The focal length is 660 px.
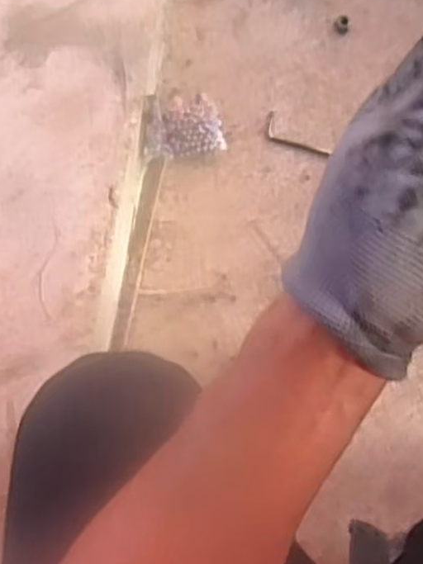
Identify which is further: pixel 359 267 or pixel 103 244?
pixel 103 244

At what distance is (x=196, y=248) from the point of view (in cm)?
70.1

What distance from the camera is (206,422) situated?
285 mm

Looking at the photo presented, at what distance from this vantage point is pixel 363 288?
246mm

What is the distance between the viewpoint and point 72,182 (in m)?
0.560

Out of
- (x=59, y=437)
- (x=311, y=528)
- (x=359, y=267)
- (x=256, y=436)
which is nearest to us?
(x=359, y=267)

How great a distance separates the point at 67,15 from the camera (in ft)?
2.009

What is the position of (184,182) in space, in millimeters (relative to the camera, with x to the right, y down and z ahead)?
(-27, -103, 697)

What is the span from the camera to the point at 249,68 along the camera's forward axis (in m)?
0.703

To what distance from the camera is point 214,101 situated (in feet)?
2.286

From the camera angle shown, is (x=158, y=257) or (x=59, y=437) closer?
(x=59, y=437)

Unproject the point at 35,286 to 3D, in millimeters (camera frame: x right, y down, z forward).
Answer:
(-136, 4, 533)

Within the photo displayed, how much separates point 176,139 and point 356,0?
0.253m

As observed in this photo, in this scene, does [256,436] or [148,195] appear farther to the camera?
[148,195]

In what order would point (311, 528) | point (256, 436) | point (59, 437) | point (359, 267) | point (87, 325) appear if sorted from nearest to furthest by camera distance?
point (359, 267) → point (256, 436) → point (59, 437) → point (87, 325) → point (311, 528)

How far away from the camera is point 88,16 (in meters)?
0.613

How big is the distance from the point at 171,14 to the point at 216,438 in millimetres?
537

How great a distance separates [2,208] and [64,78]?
129 millimetres

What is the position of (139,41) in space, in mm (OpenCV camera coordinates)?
(-64, -216, 609)

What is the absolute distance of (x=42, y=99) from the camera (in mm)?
583

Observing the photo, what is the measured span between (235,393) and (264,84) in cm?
50.1

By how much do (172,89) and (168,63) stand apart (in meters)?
0.026

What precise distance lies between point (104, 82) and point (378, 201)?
416 millimetres
